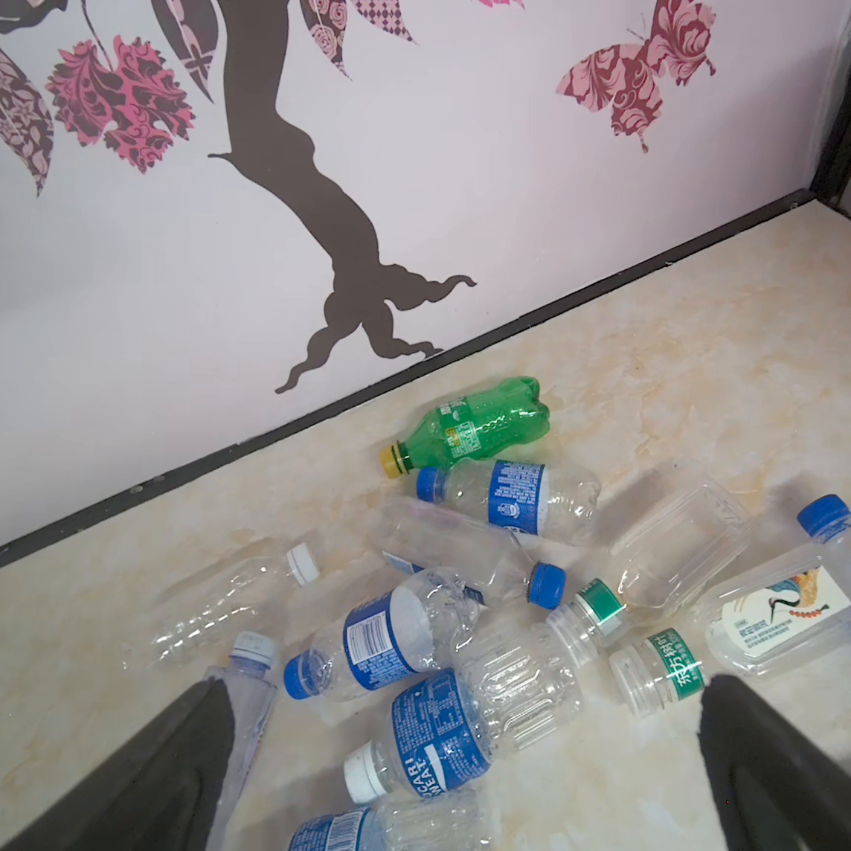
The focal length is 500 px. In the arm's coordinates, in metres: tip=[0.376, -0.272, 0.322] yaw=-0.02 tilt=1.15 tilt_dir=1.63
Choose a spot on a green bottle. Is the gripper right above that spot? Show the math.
Green bottle: at (493, 419)
Where the gripper would land: (539, 812)
Gap right in the image ≈ -0.009 m
Gap up in the image ≈ 0.268 m
Image right, in the arm's axes = (cos(yaw), sin(yaw)) = (cos(-0.02), sin(-0.02)) = (1.000, -0.020)
Image up, in the arm's axes = (-sin(yaw), cos(yaw)) = (0.020, 1.000)
Move = gap right * image right + gap up * image up = -0.009 * (1.000, -0.020) + 0.268 * (0.020, 1.000) = (-0.004, 0.268) m
Goal = tip + move = (0.376, -0.272) + (-0.004, 0.268) = (0.372, -0.004) m
Length of the move = sqrt((-0.004)^2 + 0.268^2) = 0.268 m
Lined up (within 0.02 m)? 0.268 >= 0.02, so no
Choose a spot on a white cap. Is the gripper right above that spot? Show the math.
White cap: at (359, 770)
Where the gripper would land: (539, 812)
Gap right in the image ≈ -0.112 m
Gap up in the image ≈ 0.021 m
Image right, in the arm's axes = (cos(yaw), sin(yaw)) = (cos(-0.02), sin(-0.02)) = (1.000, -0.020)
Image up, in the arm's axes = (-sin(yaw), cos(yaw)) = (0.020, 1.000)
Move = gap right * image right + gap up * image up = -0.112 * (1.000, -0.020) + 0.021 * (0.020, 1.000) = (-0.112, 0.023) m
Goal = tip + move = (0.376, -0.272) + (-0.112, 0.023) = (0.264, -0.249) m
Length of the move = sqrt((-0.112)^2 + 0.023^2) = 0.114 m
Lined up (within 0.02 m)? 0.114 >= 0.02, so no
